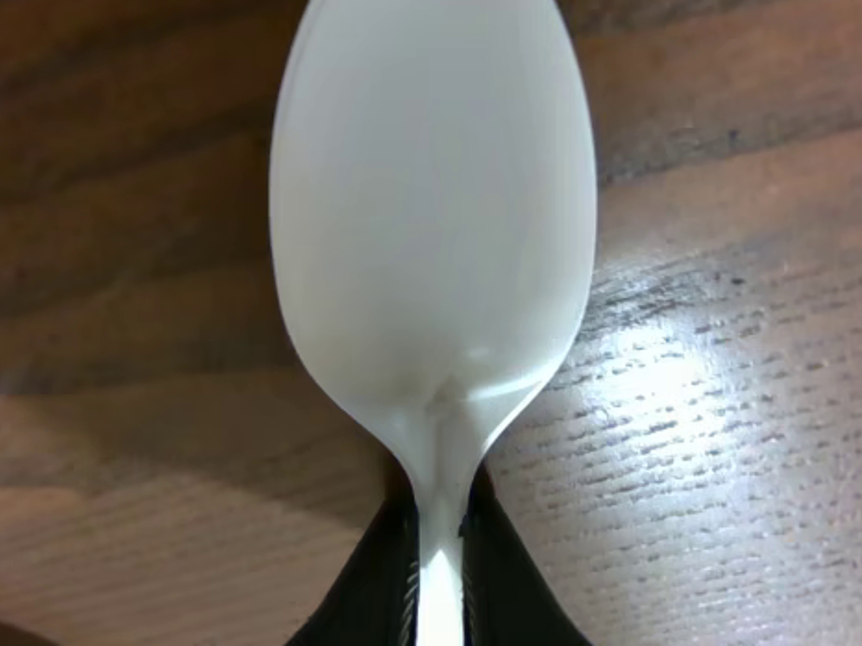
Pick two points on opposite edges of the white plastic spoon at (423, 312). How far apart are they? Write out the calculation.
Physical size ≈ 3.7 cm
Opposite edges: (283, 312), (583, 312)
Size in the image = 583 - 283 = 300 px
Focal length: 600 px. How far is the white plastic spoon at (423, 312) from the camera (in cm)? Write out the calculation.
Distance from the camera = focal length × physical size / size in the image = 600 × 3.7 / 300 = 7.4 cm
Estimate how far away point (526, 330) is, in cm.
7.4
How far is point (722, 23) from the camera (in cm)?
6.2
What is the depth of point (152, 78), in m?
0.06
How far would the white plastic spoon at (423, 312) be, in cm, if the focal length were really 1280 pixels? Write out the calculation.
Distance from the camera = focal length × physical size / size in the image = 1280 × 3.7 / 300 = 15.8 cm
